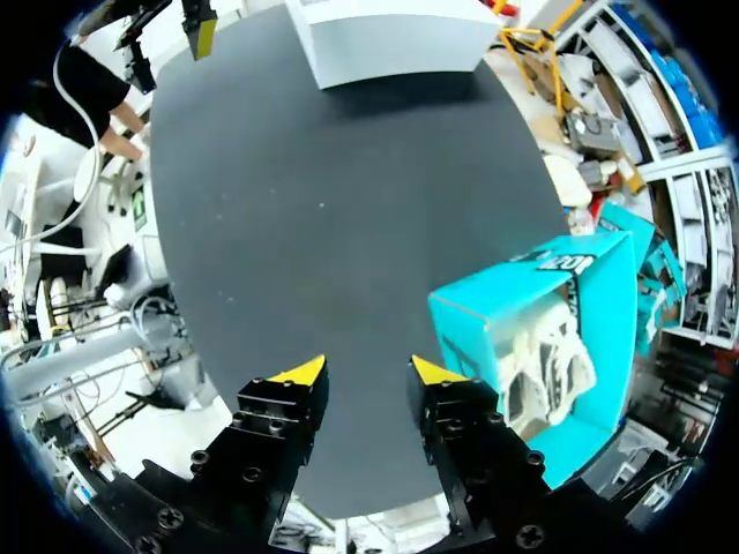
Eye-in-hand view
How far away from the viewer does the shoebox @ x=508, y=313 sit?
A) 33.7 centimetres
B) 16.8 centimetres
B
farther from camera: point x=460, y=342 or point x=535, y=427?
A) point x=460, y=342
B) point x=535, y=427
B
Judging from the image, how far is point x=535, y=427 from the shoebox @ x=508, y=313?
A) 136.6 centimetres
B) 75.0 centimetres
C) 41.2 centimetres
C
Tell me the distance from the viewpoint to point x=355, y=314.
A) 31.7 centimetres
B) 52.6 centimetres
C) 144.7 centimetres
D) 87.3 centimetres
A
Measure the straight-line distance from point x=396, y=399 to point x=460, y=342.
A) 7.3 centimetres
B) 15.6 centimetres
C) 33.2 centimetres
B
